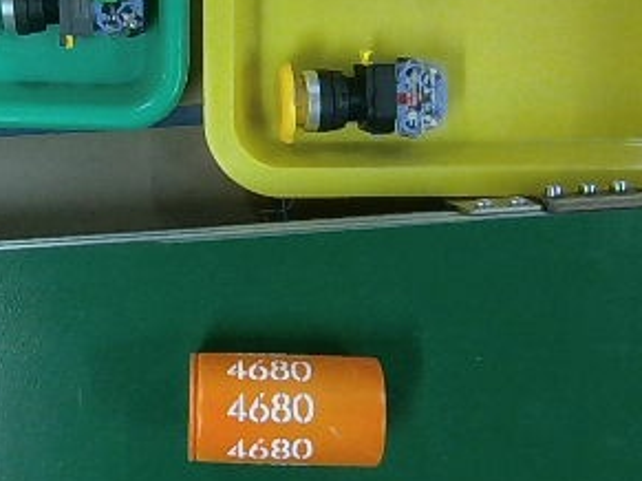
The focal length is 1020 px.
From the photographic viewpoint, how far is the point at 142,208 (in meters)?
0.507

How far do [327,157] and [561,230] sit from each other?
114mm

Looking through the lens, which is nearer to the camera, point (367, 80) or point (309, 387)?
point (309, 387)

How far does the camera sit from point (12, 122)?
1.535ft

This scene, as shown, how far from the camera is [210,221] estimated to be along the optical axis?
1.680 feet

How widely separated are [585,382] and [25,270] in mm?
253

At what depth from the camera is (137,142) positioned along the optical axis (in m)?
0.502

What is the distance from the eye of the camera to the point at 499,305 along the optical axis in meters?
0.460

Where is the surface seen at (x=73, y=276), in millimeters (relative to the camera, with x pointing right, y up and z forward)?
(-108, -16, 437)

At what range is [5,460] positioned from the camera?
1.465 feet

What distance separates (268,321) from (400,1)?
0.173m

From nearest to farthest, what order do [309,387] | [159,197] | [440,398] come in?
[309,387] < [440,398] < [159,197]

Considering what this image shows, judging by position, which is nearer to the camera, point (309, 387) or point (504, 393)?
point (309, 387)

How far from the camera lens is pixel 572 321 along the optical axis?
0.465m

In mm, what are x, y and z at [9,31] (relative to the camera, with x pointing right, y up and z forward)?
(-144, 97, 463)

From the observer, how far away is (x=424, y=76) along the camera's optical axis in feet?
1.583

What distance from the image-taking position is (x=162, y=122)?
502 mm

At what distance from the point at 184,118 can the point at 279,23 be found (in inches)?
2.58

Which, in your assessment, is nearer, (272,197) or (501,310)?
(501,310)

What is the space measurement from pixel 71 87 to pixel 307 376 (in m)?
0.184

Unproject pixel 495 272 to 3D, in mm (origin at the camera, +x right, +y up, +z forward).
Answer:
(76, -14, 458)

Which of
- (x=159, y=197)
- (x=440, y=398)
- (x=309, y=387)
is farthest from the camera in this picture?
(x=159, y=197)

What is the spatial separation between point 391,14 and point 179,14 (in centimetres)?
10.5
